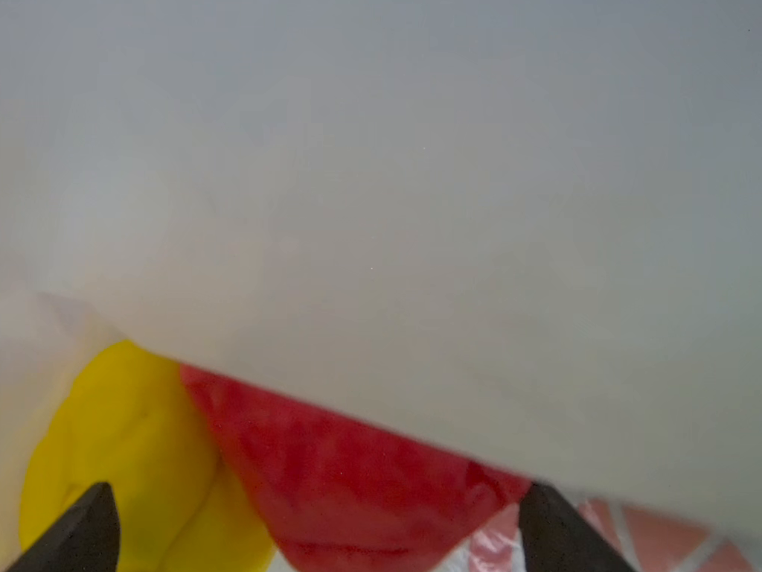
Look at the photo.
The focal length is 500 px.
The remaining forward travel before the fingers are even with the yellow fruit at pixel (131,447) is 18 millimeters.
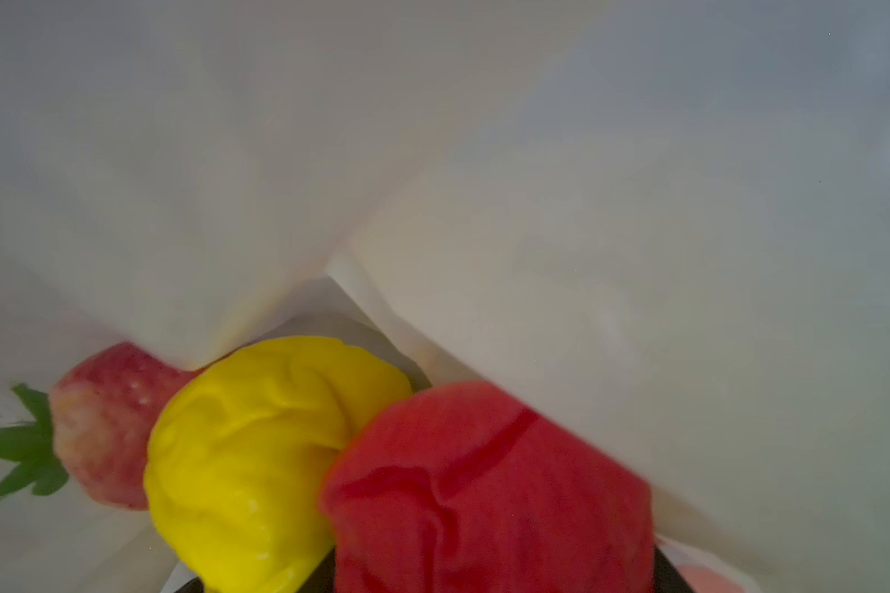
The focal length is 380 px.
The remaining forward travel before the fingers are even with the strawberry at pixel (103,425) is 31 millimeters.
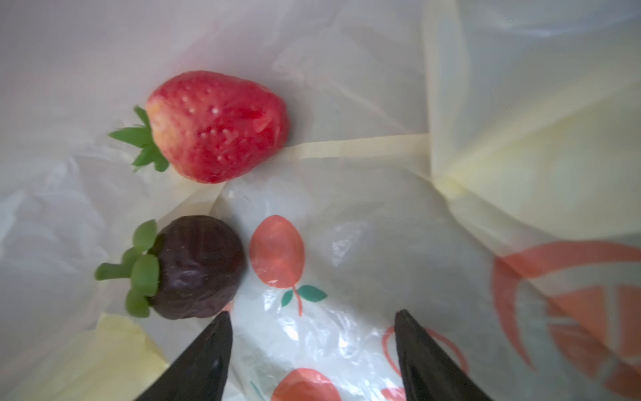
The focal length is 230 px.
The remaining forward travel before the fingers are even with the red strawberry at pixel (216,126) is 51 millimeters.
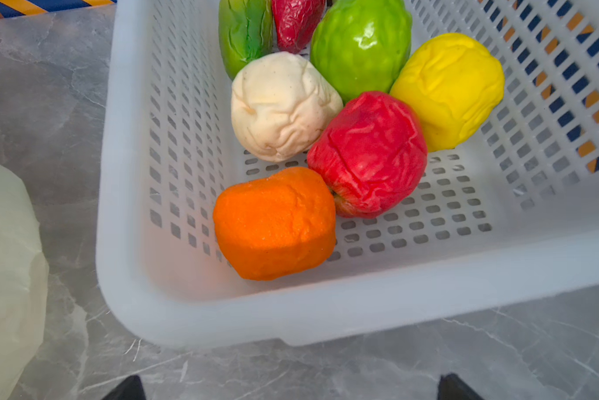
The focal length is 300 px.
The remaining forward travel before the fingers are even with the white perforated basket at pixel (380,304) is 13 millimeters.
